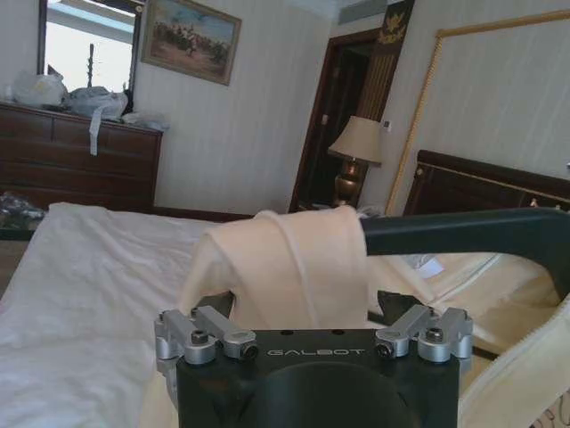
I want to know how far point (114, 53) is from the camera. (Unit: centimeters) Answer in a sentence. Point (114, 53) has a depth from the camera of 290.5 centimeters.
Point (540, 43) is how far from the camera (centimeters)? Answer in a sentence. Relative to the camera, point (540, 43) sits at a depth of 182.7 centimeters.
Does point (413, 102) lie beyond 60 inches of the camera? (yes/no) yes
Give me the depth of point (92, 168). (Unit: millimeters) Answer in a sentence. Point (92, 168) appears at a camera distance of 2734 millimeters.
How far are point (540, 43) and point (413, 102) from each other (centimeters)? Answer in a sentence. As the crow flies, point (540, 43) to point (413, 102) is 83.8 centimeters.
